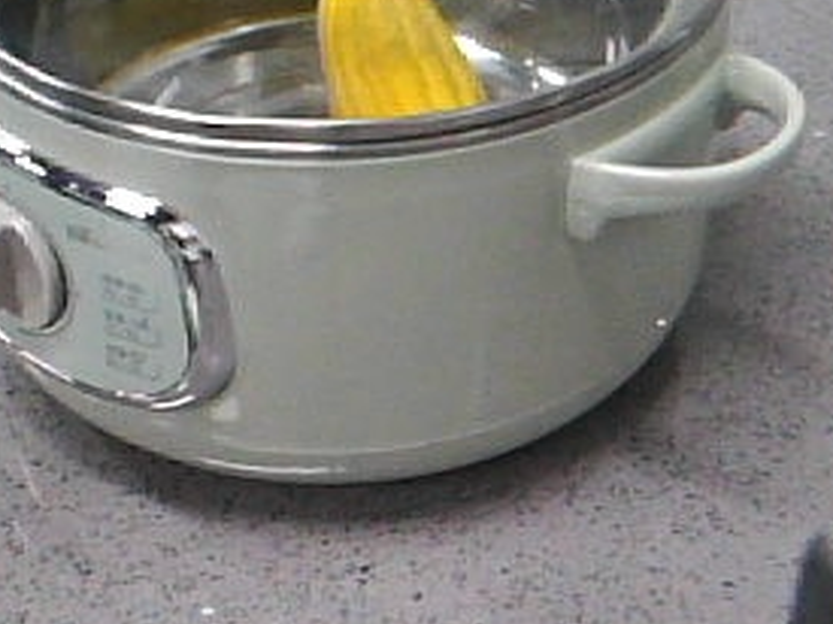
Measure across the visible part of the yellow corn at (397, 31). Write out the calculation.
Actual size ~ 4.3 cm
Edge pixels: (322, 43), (451, 24)
Apparent size = sqrt((451 - 322)**2 + (43 - 24)**2) = 130 px
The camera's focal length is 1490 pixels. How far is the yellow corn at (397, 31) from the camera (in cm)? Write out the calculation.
Depth = focal length * actual size / apparent size = 1490 * 4.3 / 130 = 49.3 cm
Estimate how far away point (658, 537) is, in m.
0.439
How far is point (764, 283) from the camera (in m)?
0.526
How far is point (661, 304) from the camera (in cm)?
44.3
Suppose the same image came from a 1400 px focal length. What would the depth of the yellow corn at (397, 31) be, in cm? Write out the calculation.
Depth = focal length * actual size / apparent size = 1400 * 4.3 / 130 = 46.3 cm
